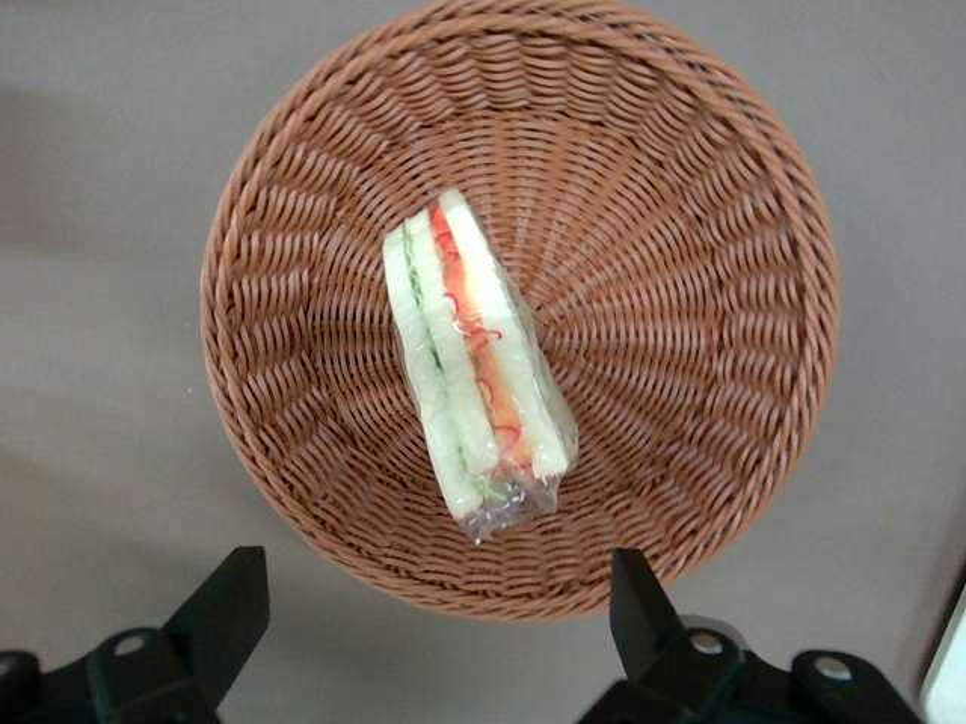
| left or right from the fingertips to the basket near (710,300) | right |
| jaw alignment to the sandwich | 0.3 inches to the right, 1.5 inches up |
| wrist frame vert delta from the gripper axis to the basket | 2.5 inches up |
| the basket depth along approach from the jaw tips | 5.9 inches |
| forward gap from the gripper tips along the gripper's axis to the sandwich | 2.7 inches |
